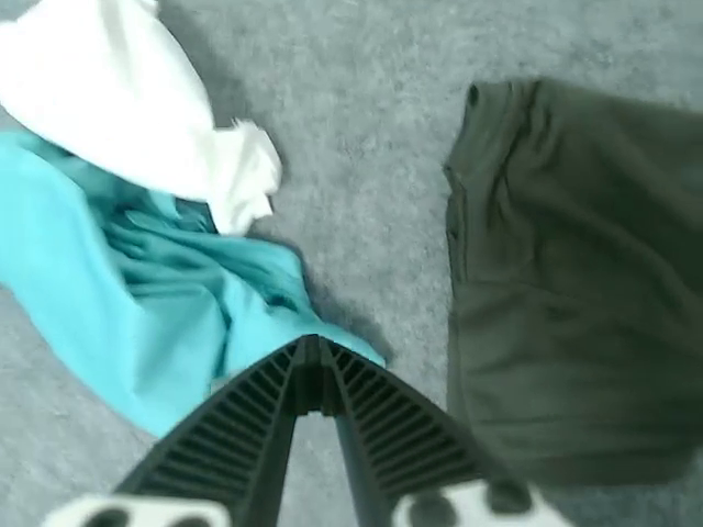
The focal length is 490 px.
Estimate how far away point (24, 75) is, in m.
0.29
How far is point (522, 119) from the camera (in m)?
0.28
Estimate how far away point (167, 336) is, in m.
0.24
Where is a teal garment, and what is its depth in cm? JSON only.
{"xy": [152, 304], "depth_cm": 23.3}
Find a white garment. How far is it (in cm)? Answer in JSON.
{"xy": [99, 79], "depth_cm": 27.6}
